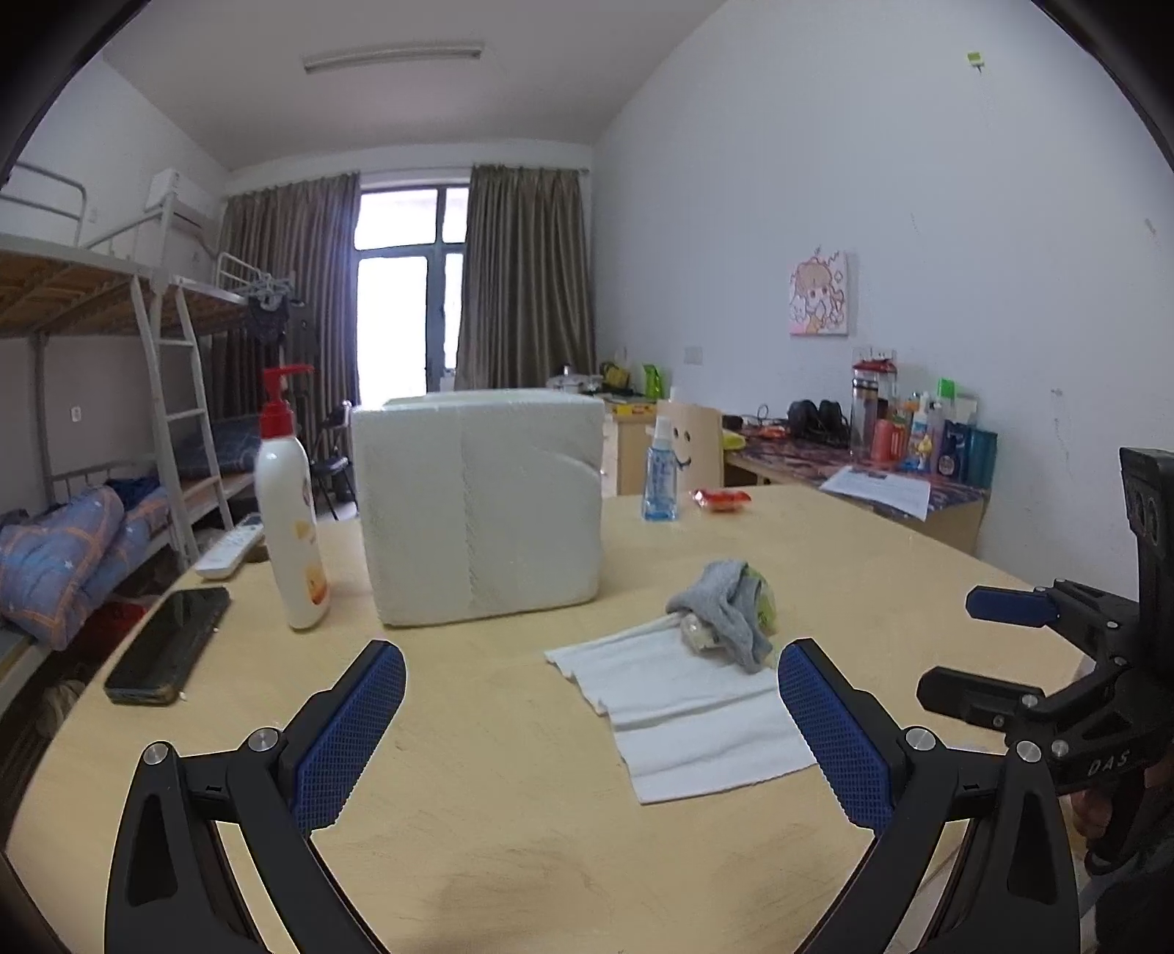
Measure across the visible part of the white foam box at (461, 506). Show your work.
True span ≈ 17.4 cm
Edge pixels: (359, 516), (601, 493)
Span in pixels = √((601 − 359)² + (516 − 493)²) = 243 px
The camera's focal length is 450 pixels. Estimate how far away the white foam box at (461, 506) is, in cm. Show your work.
Distance from the camera = focal length × true span ÷ span in pixels = 450 × 17.4 ÷ 243 = 32.2 cm
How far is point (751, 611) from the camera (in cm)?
27.8
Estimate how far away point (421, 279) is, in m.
3.277
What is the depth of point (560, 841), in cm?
15.6
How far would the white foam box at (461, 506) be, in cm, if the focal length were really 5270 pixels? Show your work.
Distance from the camera = focal length × true span ÷ span in pixels = 5270 × 17.4 ÷ 243 = 377.4 cm
